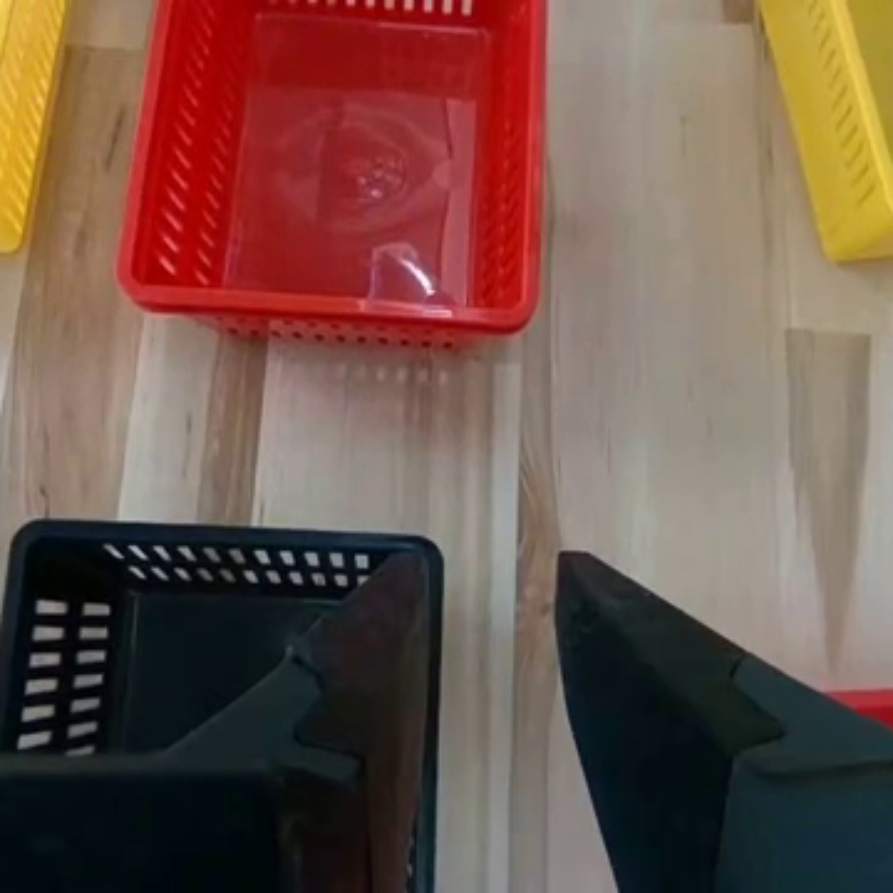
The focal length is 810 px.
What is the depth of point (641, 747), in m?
0.07
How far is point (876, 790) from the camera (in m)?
0.04
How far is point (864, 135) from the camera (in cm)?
25.5
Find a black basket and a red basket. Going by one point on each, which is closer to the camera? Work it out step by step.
Black basket: pixel (159, 611), depth ~ 26.0 cm
Red basket: pixel (336, 219), depth ~ 29.1 cm
Compare the depths: 26.0 < 29.1
Closer to the camera: black basket
